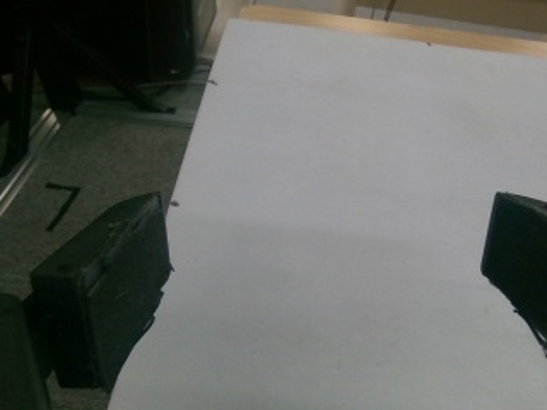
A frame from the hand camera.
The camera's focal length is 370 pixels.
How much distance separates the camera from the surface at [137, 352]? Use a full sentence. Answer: The z-distance from the camera to the surface at [137, 352] is 140 millimeters.
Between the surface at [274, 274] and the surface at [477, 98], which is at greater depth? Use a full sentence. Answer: Comparing the surface at [274, 274] with the surface at [477, 98], the object at greater depth is the surface at [477, 98].
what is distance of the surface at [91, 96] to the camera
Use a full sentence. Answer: The camera is separated from the surface at [91, 96] by 1359 millimeters.
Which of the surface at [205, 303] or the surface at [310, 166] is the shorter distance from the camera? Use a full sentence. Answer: For the surface at [205, 303] versus the surface at [310, 166], closer to the camera is the surface at [205, 303].
